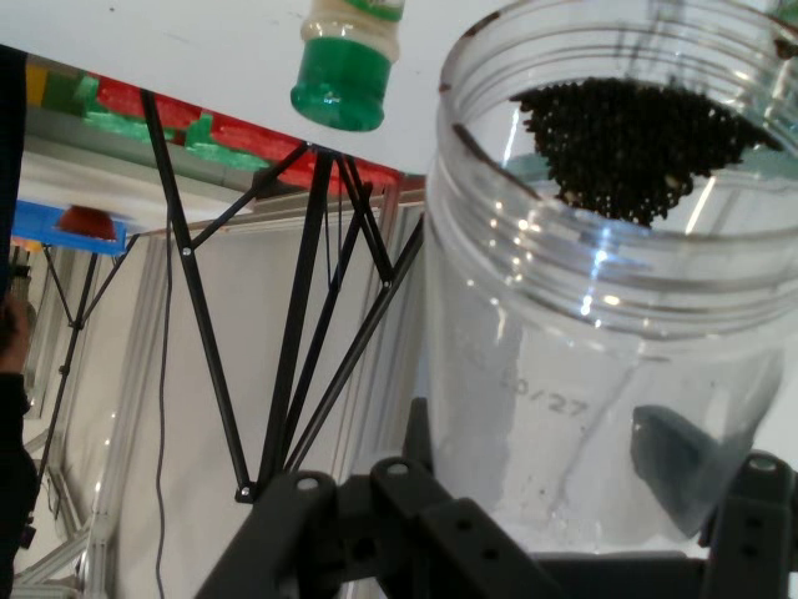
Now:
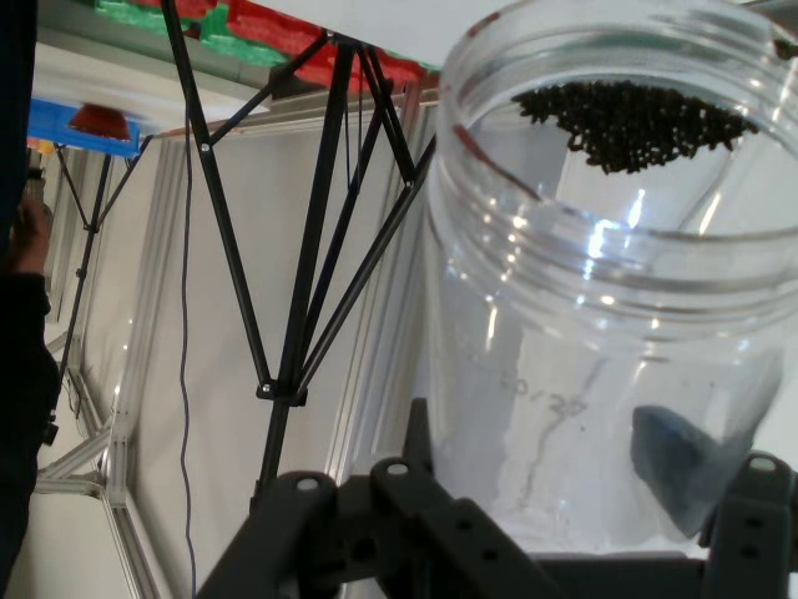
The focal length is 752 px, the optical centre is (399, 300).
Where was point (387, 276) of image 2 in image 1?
[368, 371]
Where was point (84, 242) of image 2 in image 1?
[68, 339]
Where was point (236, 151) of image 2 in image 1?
[220, 248]
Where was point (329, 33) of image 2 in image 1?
[309, 143]
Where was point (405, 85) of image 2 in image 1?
[384, 188]
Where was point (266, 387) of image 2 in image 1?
[245, 490]
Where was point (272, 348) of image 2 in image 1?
[251, 449]
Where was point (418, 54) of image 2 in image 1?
[392, 162]
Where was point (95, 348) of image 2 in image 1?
[76, 446]
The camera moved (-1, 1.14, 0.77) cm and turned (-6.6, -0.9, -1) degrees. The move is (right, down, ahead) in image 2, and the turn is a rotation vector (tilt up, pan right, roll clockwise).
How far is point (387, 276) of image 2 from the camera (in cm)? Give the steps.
Match in image 1: (368, 371)
Lens distortion: small
Corrected for the turn = (368, 371) rotated by (6.6, 0.9, 1) degrees = (379, 284)
Shift in x = 379 − 387 = -8 px, too small to triangulate
Depth by eye ≈ 112.8 cm
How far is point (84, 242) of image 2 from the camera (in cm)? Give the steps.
Match in image 1: (68, 339)
Lens distortion: small
Corrected for the turn = (68, 339) rotated by (6.6, 0.9, 1) degrees = (82, 247)
Shift in y = 247 − 242 = 5 px, too small to triangulate
Depth by eye ≈ 341.9 cm
